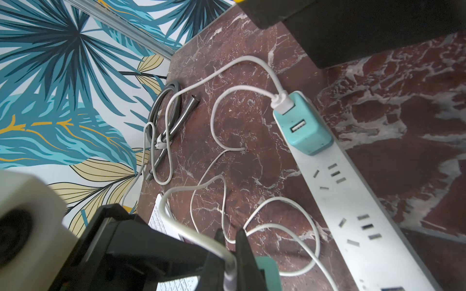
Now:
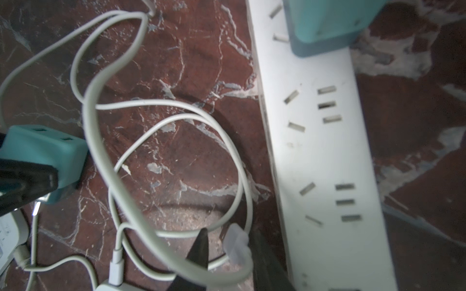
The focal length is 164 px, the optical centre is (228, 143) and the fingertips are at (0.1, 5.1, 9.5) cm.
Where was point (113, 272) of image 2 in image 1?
out of view
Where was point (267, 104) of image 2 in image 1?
[305, 180]
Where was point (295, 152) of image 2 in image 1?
[328, 202]
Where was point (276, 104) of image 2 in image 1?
[310, 179]
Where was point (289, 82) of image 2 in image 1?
[312, 167]
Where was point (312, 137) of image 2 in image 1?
[334, 192]
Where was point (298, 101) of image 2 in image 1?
[320, 175]
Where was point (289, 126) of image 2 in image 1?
[320, 188]
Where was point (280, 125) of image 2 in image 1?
[316, 189]
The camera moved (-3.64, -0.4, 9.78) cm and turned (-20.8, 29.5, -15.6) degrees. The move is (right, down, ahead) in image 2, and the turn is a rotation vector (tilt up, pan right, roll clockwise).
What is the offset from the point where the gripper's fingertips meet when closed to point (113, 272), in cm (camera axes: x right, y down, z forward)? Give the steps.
Same point in image 1: out of view, so can't triangulate
Depth by eye ~ 12.4 cm
Right of the camera ~ -8.8 cm
Down from the camera ~ 9.2 cm
Offset = (right, down, depth) - fingertips = (-8.8, 9.2, 12.4) - (0.1, 5.1, 9.5) = (-8.9, 4.1, 2.9) cm
Between the fingers? no
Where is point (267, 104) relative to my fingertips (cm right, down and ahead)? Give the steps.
Same point in image 1: (305, 180)
Lens distortion: small
Without the rotation = (305, 180) rotated by (20.8, -29.5, 15.6) degrees = (212, 125)
Disparity in x = 212 - 267 = -55 px
Pixels from centre = 212 - 228 = -16 px
Depth = (focal length * move right - pixels from centre * move ahead) / disparity = (164 * (-3.64) - (-16) * 9.78) / (-55) = (-596.96 - (-156.48)) / (-55) = -440.48 / (-55) = 8.0 cm
Right of the camera = (x - centre x) * depth / focal length = (267 - 228) * 8.0 / 164 = 1.9 cm
Down from the camera = (y - centre y) * depth / focal length = (104 - 143) * 8.0 / 164 = -1.9 cm
Offset = (right, down, depth) - fingertips = (1.9, -1.9, 8.0) - (0.1, 5.1, 9.5) = (1.8, -7.0, -1.5) cm
Between the fingers? no
